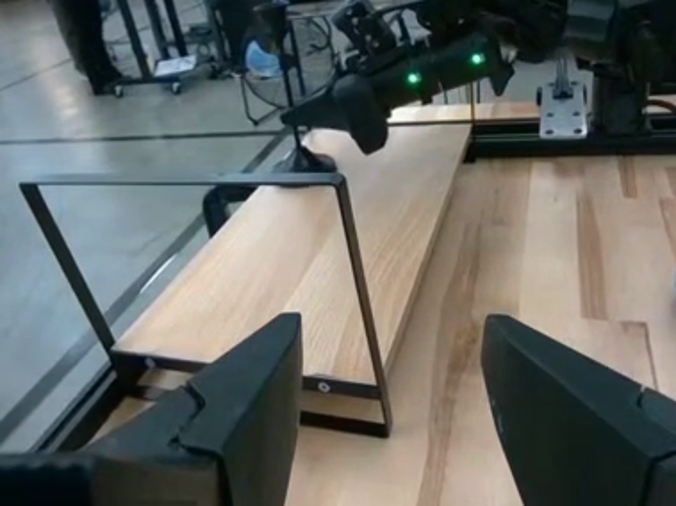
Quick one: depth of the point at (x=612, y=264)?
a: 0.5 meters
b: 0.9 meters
a
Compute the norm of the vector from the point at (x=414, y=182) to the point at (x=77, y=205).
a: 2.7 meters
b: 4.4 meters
a
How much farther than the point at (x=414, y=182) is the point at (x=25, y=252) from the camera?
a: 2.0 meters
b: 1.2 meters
a
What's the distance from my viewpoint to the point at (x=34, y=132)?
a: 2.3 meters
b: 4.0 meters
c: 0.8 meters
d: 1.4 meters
b
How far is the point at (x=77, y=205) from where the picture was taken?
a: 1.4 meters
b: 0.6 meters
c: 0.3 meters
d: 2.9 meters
d
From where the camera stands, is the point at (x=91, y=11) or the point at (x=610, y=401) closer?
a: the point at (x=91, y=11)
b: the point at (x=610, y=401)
b
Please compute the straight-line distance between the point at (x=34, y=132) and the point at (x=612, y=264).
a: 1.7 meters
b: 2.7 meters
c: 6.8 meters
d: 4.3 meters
d
